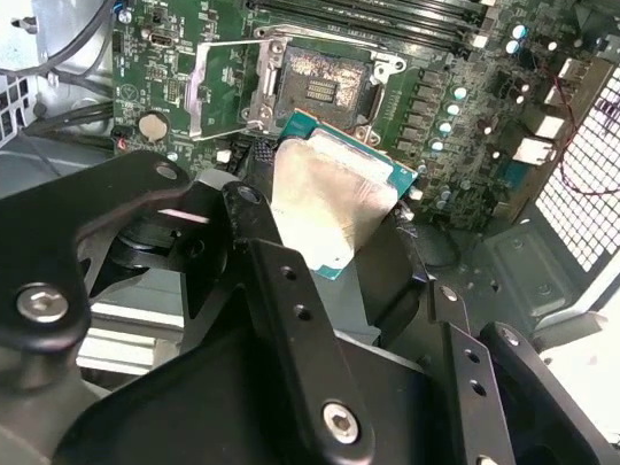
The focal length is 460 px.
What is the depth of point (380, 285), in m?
0.14
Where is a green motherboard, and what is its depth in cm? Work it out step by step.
Location: (300, 29)
Edge pixels: (116, 90), (549, 90)
Span in pixels = 549 - 116 = 433 px
Actual span ≈ 29.6 cm
Distance from the camera = focal length * actual span / span in pixels = 460 * 29.6 / 433 = 31.4 cm
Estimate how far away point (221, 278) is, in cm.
9.8
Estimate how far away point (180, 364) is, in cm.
6.9
